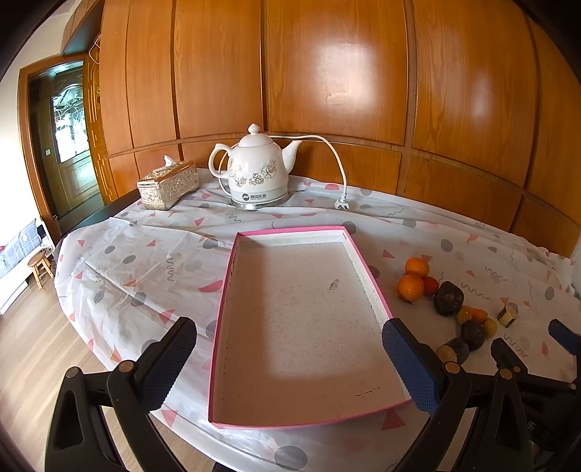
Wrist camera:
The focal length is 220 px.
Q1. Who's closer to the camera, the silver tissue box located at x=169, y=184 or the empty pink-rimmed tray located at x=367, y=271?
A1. empty pink-rimmed tray

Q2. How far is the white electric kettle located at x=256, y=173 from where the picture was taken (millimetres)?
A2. 468

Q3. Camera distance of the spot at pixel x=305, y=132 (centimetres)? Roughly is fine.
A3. 53

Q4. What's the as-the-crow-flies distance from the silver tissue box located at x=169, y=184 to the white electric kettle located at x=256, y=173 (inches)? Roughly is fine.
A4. 11

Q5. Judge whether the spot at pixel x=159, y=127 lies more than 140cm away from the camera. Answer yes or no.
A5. no

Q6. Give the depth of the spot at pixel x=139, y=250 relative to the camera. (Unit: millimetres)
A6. 398

